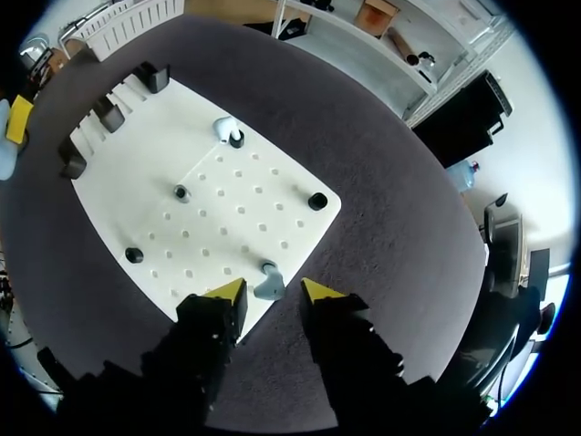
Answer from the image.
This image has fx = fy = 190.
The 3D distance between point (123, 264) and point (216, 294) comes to 10 centimeters.
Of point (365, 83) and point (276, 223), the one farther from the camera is point (365, 83).
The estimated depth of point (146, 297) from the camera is 11 centimeters.
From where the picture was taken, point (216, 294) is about 8 centimeters away.
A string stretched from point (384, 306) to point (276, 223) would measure 13 centimeters.
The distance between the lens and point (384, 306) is 16 centimeters.
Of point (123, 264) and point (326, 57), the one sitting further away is point (326, 57).
